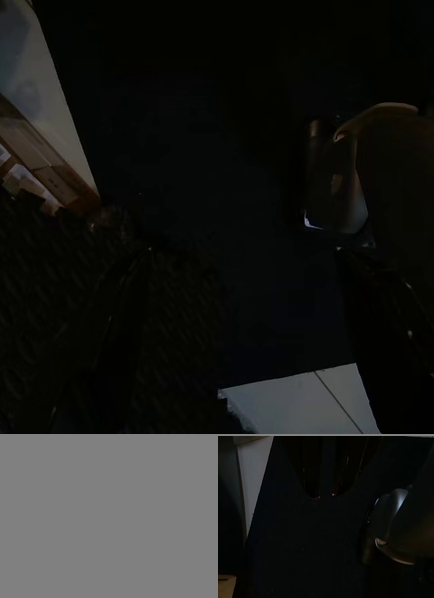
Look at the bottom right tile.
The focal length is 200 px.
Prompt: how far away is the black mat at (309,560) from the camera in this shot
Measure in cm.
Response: Approximately 57.8cm.

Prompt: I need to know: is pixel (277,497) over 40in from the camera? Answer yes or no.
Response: no

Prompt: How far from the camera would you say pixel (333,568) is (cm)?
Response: Estimated at 56.8cm.

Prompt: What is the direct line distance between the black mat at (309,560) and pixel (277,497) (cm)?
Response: Roughly 22.7cm in a straight line.

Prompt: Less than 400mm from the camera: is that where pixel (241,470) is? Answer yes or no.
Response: no

